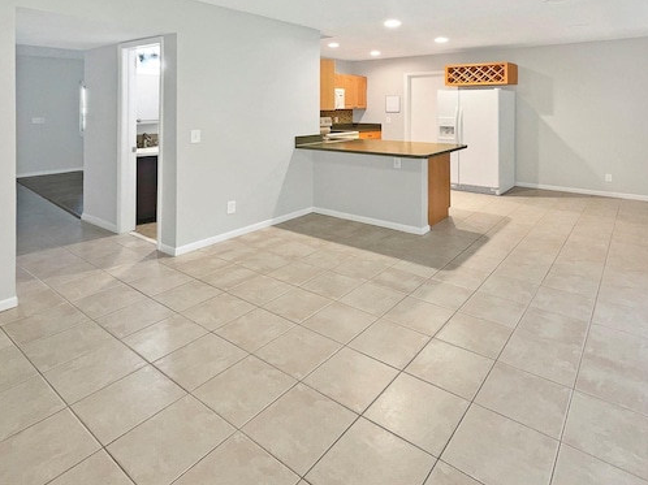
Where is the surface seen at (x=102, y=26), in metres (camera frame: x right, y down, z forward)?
(-1.82, -1.78, 3.94)

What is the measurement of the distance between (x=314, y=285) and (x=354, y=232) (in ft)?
5.38

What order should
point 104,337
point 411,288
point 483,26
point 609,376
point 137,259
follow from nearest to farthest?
point 609,376
point 104,337
point 411,288
point 137,259
point 483,26

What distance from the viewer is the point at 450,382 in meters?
2.26

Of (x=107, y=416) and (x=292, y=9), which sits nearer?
(x=107, y=416)

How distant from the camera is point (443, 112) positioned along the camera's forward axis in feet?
24.2

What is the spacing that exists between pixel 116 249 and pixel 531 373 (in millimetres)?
4014

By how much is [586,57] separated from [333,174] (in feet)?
14.3

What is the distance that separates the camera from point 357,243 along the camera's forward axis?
15.4 ft

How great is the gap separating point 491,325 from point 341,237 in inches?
92.8

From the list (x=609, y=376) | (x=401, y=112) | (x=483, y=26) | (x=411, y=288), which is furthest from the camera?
(x=401, y=112)

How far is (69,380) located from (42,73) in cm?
885

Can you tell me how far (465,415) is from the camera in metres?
2.01

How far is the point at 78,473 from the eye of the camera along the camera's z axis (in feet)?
5.79

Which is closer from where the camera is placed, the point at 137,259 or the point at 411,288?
the point at 411,288

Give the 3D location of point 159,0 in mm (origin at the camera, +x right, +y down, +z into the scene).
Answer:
(-1384, -2047, 4015)

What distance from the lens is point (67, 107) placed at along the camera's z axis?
31.3 ft

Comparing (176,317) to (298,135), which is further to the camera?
(298,135)

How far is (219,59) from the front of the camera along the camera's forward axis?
4.57 m

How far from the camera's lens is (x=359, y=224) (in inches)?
214

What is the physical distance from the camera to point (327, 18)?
16.5ft

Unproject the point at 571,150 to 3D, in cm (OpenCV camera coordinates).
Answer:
(393, -146, 701)

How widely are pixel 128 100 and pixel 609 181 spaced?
6.69m
